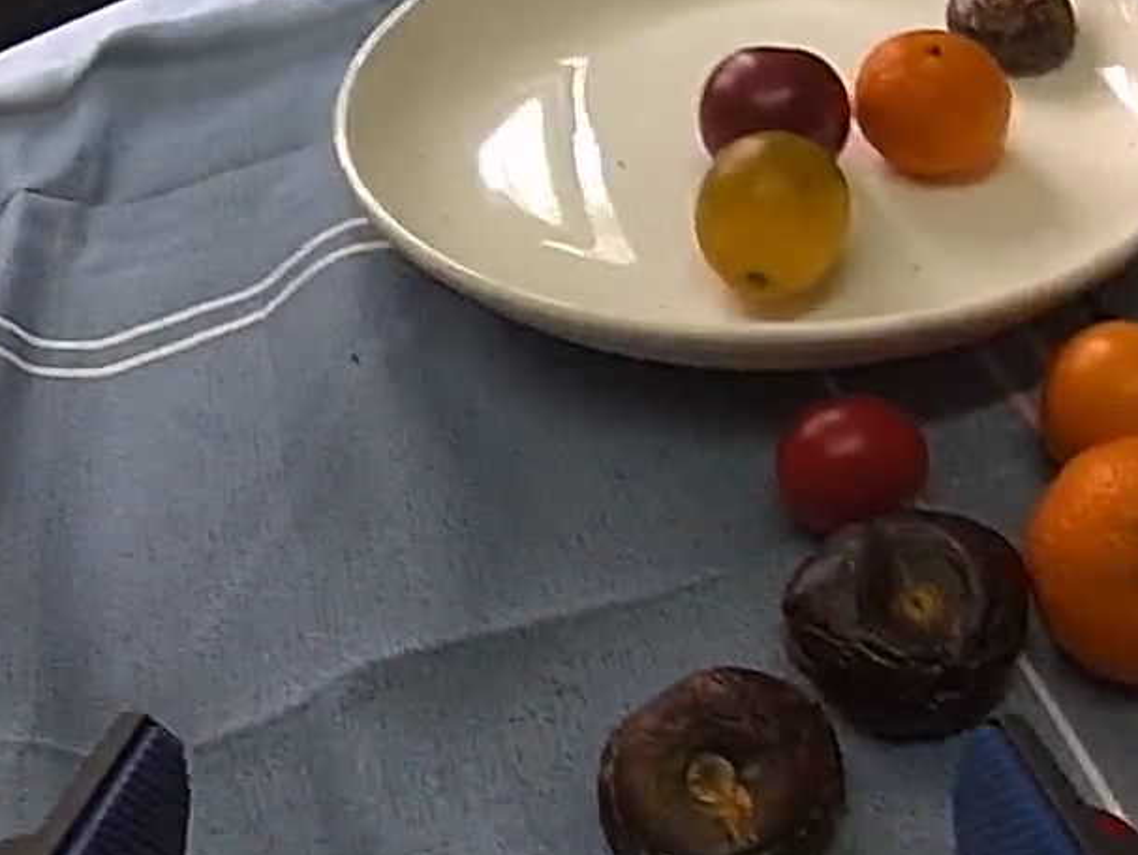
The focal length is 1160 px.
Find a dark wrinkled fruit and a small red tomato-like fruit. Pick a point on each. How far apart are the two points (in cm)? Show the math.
Dark wrinkled fruit: at (913, 607), depth ≈ 19.9 cm
Small red tomato-like fruit: at (849, 463), depth ≈ 22.4 cm
Offset across the image ≈ 2.6 cm
Depth offset = 22.4 - 19.9 = 2.5 cm
Distance = √(offset across the image² + depth offset²) = √(2.6² + 2.5²) = 3.6 cm
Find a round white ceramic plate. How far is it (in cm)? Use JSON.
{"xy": [515, 124], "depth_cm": 35.3}
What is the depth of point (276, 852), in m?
0.20
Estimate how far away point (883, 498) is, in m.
0.23
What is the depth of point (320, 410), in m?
0.28
